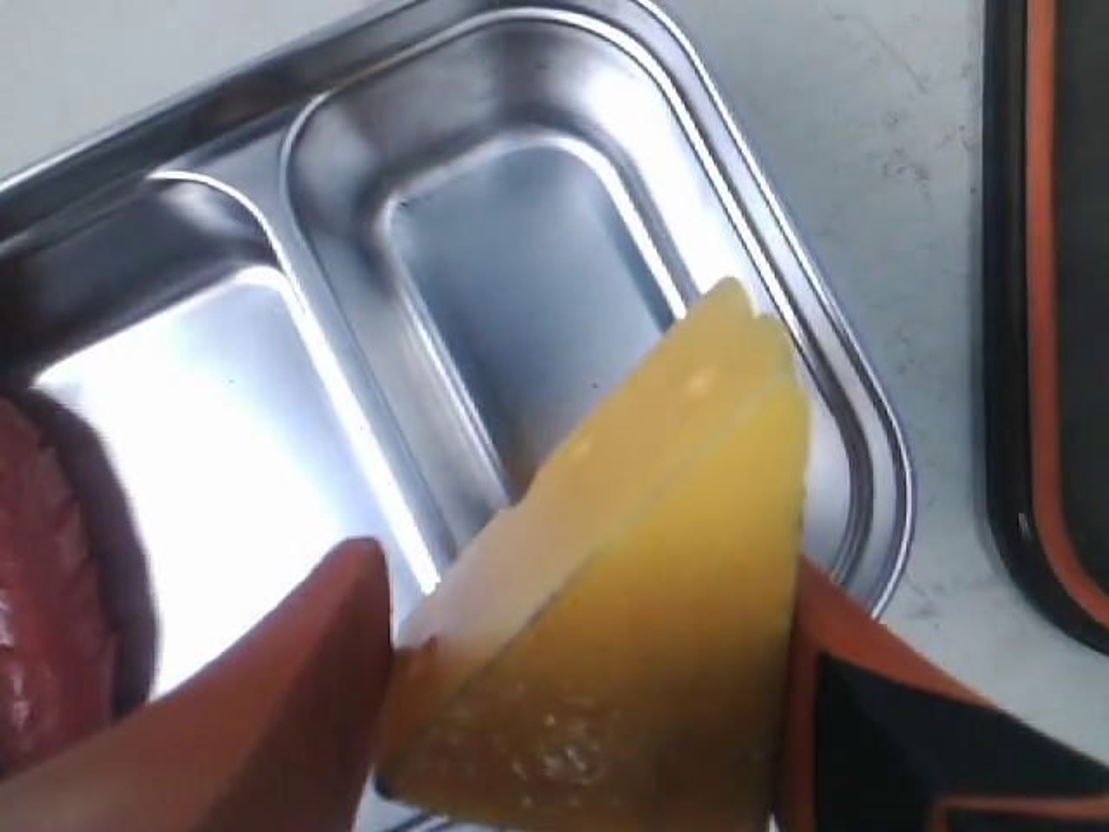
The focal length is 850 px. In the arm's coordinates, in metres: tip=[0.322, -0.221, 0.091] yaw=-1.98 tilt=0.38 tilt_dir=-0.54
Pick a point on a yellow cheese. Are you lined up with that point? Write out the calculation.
Yellow cheese: at (631, 607)
Going straight down, the gripper lands at: (563, 604)
Error right in the picture ~ 0.006 m
Error up in the picture ~ 0.007 m
Picture right, in the arm's axes = (cos(yaw), sin(yaw)) = (cos(-1.98), sin(-1.98)) = (-0.398, -0.917)
Picture up, in the arm's axes = (-sin(yaw), cos(yaw)) = (0.917, -0.398)
Move = error right * picture right + error up * picture up = 0.006 * (-0.398, -0.917) + 0.007 * (0.917, -0.398) = (0.004, -0.008) m
Target = tip + move = (0.322, -0.221) + (0.004, -0.008) = (0.326, -0.229) m
Length of the move = sqrt(0.004**2 + (-0.008)**2) = 0.009 m
Lined up (within 0.02 m)? 0.009 < 0.02, so yes
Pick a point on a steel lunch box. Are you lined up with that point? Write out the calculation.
Steel lunch box: at (860, 456)
Going straight down, the gripper lands at: (563, 604)
Error right in the picture ~ 0.060 m
Error up in the picture ~ 0.018 m
Picture right, in the arm's axes = (cos(yaw), sin(yaw)) = (cos(-1.98), sin(-1.98)) = (-0.398, -0.917)
Picture up, in the arm's axes = (-sin(yaw), cos(yaw)) = (0.917, -0.398)
Move = error right * picture right + error up * picture up = 0.060 * (-0.398, -0.917) + 0.018 * (0.917, -0.398) = (-0.007, -0.062) m
Target = tip + move = (0.322, -0.221) + (-0.007, -0.062) = (0.315, -0.283) m
Length of the move = sqrt((-0.007)**2 + (-0.062)**2) = 0.062 m
Lined up (within 0.02 m)? 0.062 >= 0.02, so no
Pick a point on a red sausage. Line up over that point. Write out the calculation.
Red sausage: at (40, 590)
Going straight down, the gripper lands at: (563, 604)
Error right in the picture ~ -0.113 m
Error up in the picture ~ -0.014 m
Picture right, in the arm's axes = (cos(yaw), sin(yaw)) = (cos(-1.98), sin(-1.98)) = (-0.398, -0.917)
Picture up, in the arm's axes = (-sin(yaw), cos(yaw)) = (0.917, -0.398)
Move = error right * picture right + error up * picture up = -0.113 * (-0.398, -0.917) + (-0.014) * (0.917, -0.398) = (0.032, 0.109) m
Target = tip + move = (0.322, -0.221) + (0.032, 0.109) = (0.354, -0.112) m
Length of the move = sqrt(0.032**2 + 0.109**2) = 0.114 m
Already lined up (within 0.02 m)? 0.114 >= 0.02, so no
